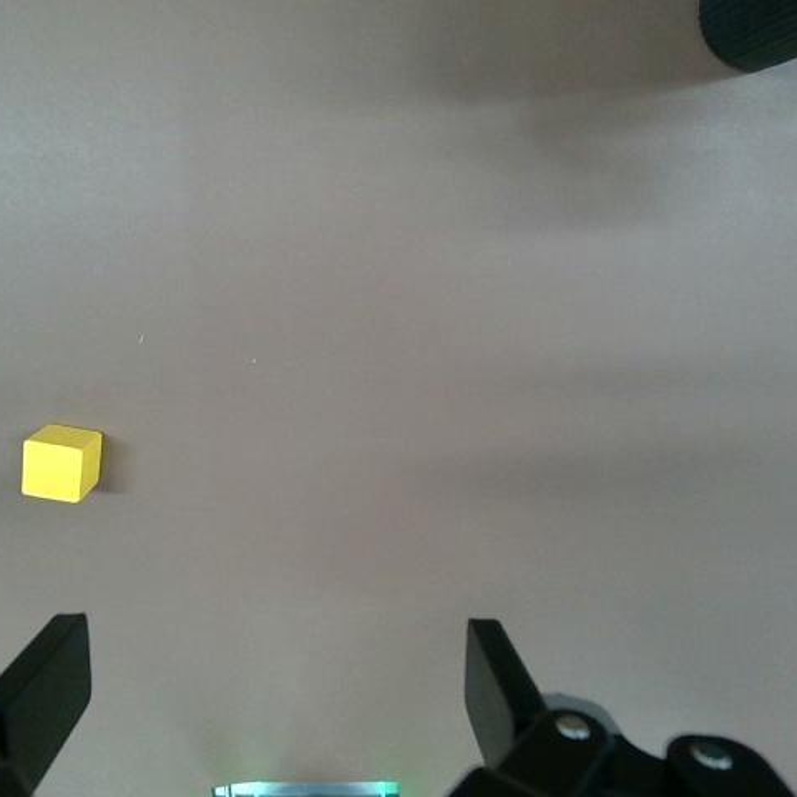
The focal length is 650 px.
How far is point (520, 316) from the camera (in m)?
0.549
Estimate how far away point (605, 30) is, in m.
0.493
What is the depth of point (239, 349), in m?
0.558
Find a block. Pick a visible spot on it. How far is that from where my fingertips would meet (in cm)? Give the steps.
Where the fingertips would meet: at (284, 635), depth ~ 16.4 cm
Block: at (62, 465), depth ~ 53.0 cm
Forward = object depth - fingertip depth = 53.0 - 16.4 = 36.6 cm
Right of the fingertips ~ -20.8 cm
Down from the fingertips ~ -0.6 cm
Total distance = sqrt(forward**2 + right**2 + down**2) = sqrt(36.6**2 + (-20.8)**2 + (-0.6)**2) = 42.1 cm
